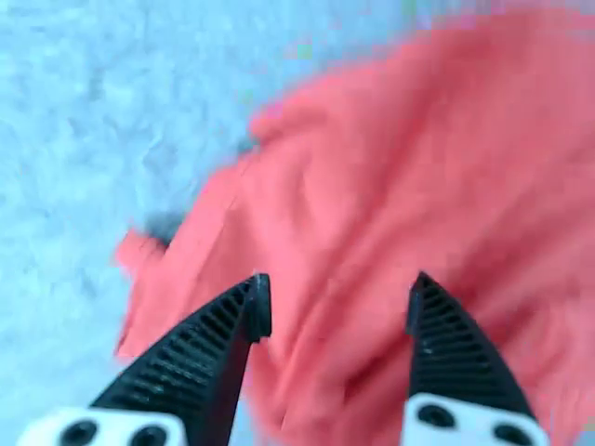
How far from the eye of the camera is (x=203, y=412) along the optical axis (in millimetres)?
80

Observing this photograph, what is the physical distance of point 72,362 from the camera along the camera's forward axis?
0.209 metres

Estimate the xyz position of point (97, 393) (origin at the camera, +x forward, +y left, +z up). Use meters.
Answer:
(0.214, 0.095, -0.088)

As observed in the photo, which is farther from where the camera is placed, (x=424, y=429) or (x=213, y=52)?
(x=213, y=52)

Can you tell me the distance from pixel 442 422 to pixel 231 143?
14.5cm

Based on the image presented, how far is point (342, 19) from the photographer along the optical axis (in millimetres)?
180

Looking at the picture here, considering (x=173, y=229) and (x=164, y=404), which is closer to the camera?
(x=164, y=404)

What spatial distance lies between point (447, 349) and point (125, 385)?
6.8cm

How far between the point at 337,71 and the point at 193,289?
0.113 metres

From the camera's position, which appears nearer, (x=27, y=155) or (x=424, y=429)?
(x=424, y=429)

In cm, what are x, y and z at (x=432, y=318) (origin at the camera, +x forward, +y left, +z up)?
(10.4, -3.6, -2.5)

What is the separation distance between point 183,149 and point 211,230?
39 millimetres

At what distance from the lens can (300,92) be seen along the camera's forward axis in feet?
0.603

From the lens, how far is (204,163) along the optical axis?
7.55 inches

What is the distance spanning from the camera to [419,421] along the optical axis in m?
0.074

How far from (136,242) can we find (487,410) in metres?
0.163

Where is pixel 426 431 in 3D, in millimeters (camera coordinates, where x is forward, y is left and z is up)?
(72, -24, -36)

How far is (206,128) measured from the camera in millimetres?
189

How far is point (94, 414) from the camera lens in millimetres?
75

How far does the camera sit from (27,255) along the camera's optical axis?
0.196m

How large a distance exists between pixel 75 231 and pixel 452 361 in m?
0.170
